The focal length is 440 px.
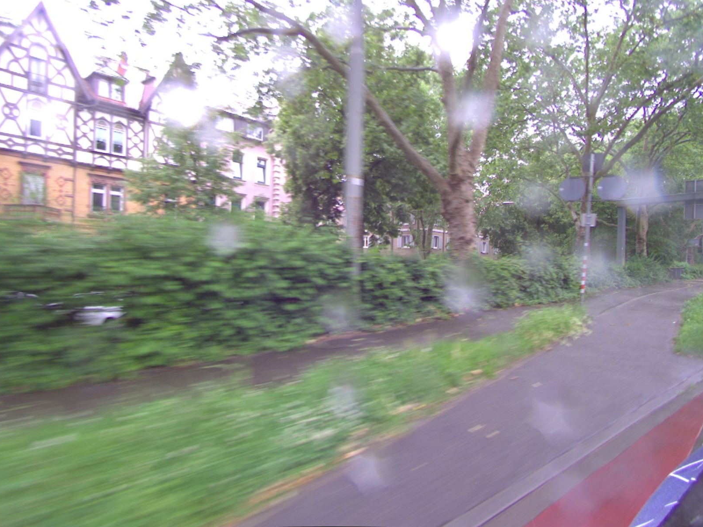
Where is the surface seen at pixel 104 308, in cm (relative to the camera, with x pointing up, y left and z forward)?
(-51, 294, 509)

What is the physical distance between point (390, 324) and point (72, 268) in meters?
5.70

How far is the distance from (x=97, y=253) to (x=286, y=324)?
2986 millimetres

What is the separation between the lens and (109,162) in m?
27.3

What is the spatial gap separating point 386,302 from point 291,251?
267 centimetres

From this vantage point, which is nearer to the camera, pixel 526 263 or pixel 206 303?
pixel 206 303

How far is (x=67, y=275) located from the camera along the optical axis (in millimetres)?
4789

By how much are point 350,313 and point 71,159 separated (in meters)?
25.0

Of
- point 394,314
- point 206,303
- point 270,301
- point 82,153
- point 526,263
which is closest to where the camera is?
point 206,303

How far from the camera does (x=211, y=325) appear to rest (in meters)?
6.02

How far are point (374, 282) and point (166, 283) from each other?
4.12 meters

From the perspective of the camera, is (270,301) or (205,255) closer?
(205,255)

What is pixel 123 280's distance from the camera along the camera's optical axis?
16.7 feet

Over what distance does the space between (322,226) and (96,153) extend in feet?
80.9

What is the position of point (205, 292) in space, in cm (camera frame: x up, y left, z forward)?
(-40, 206, 608)

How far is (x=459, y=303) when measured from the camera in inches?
413

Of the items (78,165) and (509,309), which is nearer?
(509,309)

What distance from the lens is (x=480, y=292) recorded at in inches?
459

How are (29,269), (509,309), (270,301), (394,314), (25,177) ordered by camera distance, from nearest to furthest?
1. (29,269)
2. (270,301)
3. (394,314)
4. (509,309)
5. (25,177)

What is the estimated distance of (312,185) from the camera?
25.4 m

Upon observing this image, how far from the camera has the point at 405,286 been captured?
931 cm

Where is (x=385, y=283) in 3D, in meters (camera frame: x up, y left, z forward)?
(-0.40, -0.67, 8.76)

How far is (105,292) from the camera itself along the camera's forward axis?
505cm
